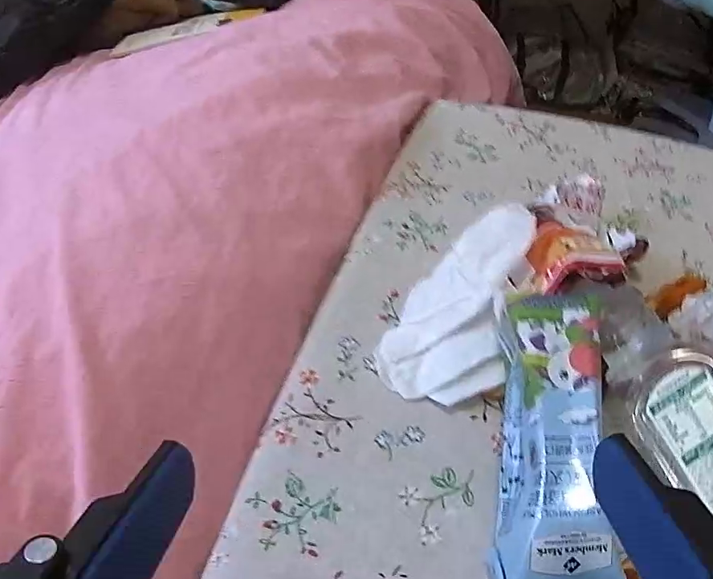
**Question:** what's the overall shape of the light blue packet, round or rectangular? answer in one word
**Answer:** rectangular

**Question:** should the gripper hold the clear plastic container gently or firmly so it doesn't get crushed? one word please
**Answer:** gently

**Question:** Give the depth of the pink cover at (17, 283) relative to the camera. (Unit: cm)
**Answer:** 25.2 centimeters.

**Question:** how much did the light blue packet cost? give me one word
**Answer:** unknown

**Question:** Which would the camera see as farther away: the orange-and-red snack wrapper at (571, 250) or the green-and-white label at (707, 443)?
**Answer:** The orange-and-red snack wrapper.

**Question:** What's the range from the camera to the spot at (547, 451) in cm?
**Answer:** 15.4 centimeters.

